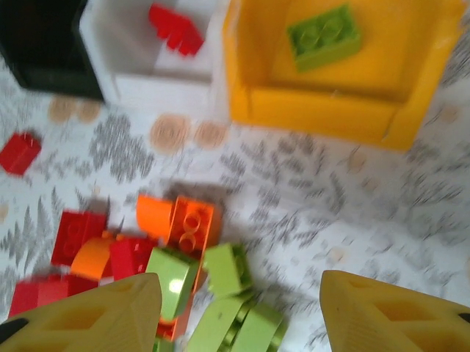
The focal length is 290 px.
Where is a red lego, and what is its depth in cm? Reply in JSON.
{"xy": [22, 149], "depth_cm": 30.0}
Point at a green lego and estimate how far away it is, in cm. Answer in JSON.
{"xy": [327, 38], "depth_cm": 21.2}
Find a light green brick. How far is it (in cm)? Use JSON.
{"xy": [225, 264], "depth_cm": 18.8}
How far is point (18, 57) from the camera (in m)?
0.278
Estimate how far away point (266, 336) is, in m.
0.172
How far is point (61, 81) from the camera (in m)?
0.266
